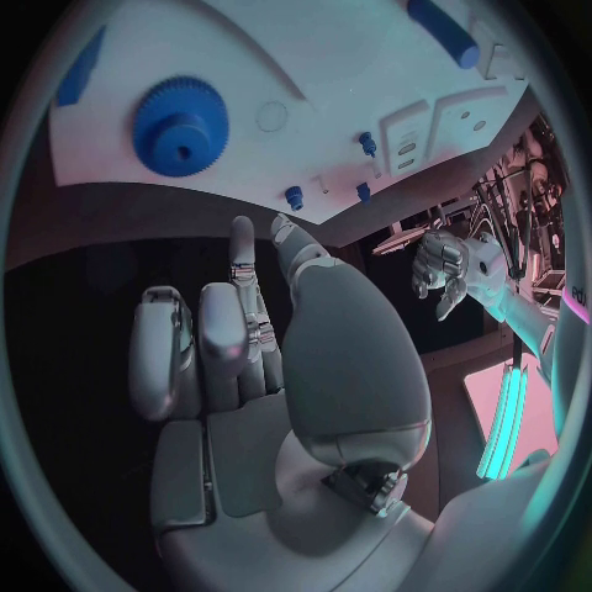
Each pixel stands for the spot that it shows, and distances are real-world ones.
Prompt: What's the straight distance from the point at (x=306, y=191) over to the point at (x=380, y=144)? Use a full sentence.
Response: The real-world distance between the point at (x=306, y=191) and the point at (x=380, y=144) is approximately 4.3 in.

Prompt: Is it the point at (x=225, y=178) or the point at (x=400, y=211) that's closer to the camera? Use a full sentence.
Response: Between the point at (x=225, y=178) and the point at (x=400, y=211), the lens is nearest to the point at (x=225, y=178).

Prompt: Estimate the distance from the camera to the point at (x=305, y=153). Use a full sentence.
Response: The point at (x=305, y=153) has a depth from the camera of 5.6 in.

Prompt: The point at (x=306, y=191) closer than 10 in to the lens?
Response: Yep.

